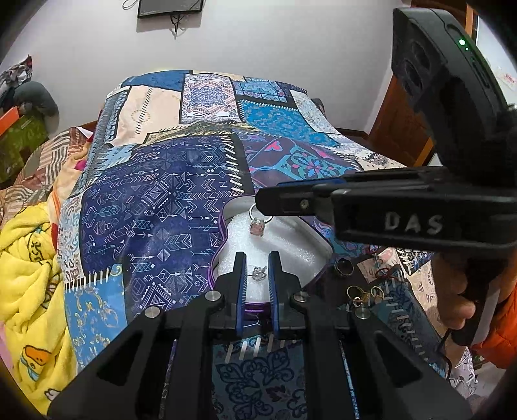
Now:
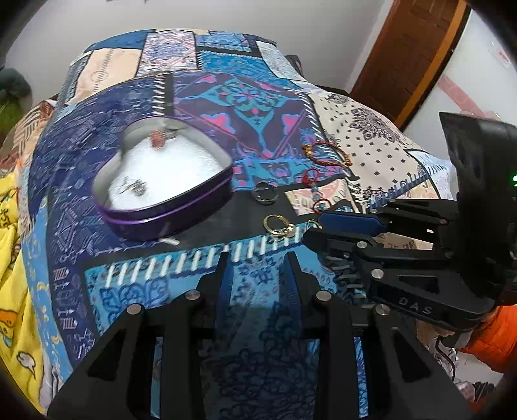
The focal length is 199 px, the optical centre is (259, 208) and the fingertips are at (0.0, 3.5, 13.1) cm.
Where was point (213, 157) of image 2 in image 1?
[315, 246]
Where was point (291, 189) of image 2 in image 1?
[360, 261]
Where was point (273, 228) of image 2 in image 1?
[353, 296]
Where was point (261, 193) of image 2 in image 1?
[341, 267]
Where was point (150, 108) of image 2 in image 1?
[226, 175]
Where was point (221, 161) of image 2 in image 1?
[323, 250]
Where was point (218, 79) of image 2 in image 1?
[283, 147]
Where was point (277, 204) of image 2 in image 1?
[353, 276]
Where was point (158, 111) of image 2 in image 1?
[235, 181]
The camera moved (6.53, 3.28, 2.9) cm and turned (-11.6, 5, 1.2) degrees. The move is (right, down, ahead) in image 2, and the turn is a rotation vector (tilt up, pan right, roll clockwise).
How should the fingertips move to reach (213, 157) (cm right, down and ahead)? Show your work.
In image 1: (315, 246)
Lens distortion: small
With the camera's turn undone = (315, 246) rotated by (11.6, -5, -1.2) degrees = (296, 204)
Parallax in x = 296 − 213 = 83 px
Pixels from centre = 296 − 259 = 37 px
Depth = (focal length × move right − pixels from centre × move ahead) / parallax = (199 × 6.53 − 37 × 2.9) / 83 = (1299.47 − 107.3) / 83 = 1192.17 / 83 = 14.4 cm
Right of the camera ≈ -3.4 cm
Down from the camera ≈ -3.8 cm
From the fingertips = (right, down, depth) − fingertips = (-3.4, -3.8, 14.4) − (0.0, 3.5, 13.1) = (-3.4, -7.3, 1.3) cm
Would closing now pinch that exact spot? no
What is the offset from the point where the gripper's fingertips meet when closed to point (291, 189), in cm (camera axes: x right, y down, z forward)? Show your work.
In image 1: (360, 261)
Lens distortion: too large to triangulate
Estimated depth ≈ 18.1 cm
Right of the camera = (x − centre x) × depth / focal length = (291 − 259) × 18.1 / 199 = 2.9 cm
Down from the camera = (y − centre y) × depth / focal length = (189 − 208) × 18.1 / 199 = -1.7 cm
From the fingertips = (right, down, depth) − fingertips = (2.9, -1.7, 18.1) − (0.0, 3.5, 13.1) = (2.9, -5.2, 5.0) cm
Would closing now pinch that exact spot? no
